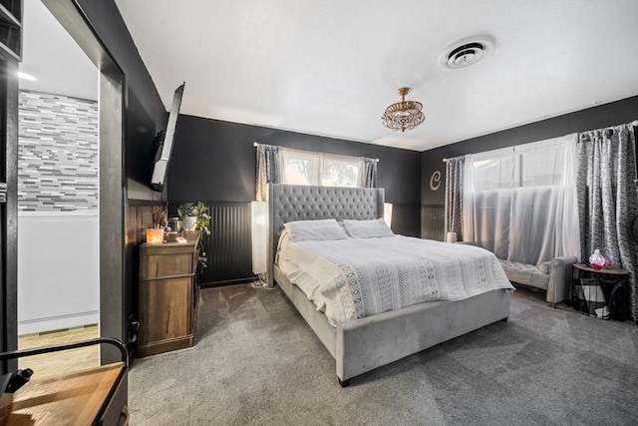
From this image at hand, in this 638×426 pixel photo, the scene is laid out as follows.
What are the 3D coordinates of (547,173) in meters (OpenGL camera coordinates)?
(3.38, 0.59, -3.51)

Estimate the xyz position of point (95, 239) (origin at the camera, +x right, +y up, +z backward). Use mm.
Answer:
(-2288, -275, -2430)

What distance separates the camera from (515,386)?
5.39 feet

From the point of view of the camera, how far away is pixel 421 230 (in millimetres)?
5531

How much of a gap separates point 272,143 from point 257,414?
358cm

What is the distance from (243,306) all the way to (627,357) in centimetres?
360

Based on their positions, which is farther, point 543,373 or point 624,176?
point 624,176

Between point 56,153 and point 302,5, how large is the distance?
281 cm

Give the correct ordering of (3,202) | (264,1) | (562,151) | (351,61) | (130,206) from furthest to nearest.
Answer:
(562,151) > (351,61) > (130,206) > (264,1) > (3,202)

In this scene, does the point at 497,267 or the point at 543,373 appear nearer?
the point at 543,373

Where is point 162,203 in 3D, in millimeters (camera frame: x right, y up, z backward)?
(-2078, 133, -3166)

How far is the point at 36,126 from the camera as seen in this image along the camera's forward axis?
93.0 inches

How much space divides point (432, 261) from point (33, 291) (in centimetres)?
367

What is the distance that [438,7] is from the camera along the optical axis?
159 centimetres

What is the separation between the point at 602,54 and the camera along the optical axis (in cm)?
203

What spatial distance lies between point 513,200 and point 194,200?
507 centimetres

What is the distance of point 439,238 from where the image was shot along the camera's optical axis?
16.7 feet

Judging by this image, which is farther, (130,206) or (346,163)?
(346,163)

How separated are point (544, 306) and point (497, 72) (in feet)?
9.30

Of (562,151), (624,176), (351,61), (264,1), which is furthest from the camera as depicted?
(562,151)

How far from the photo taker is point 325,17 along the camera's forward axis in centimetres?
170

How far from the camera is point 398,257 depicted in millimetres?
2168

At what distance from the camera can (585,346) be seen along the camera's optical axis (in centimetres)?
212
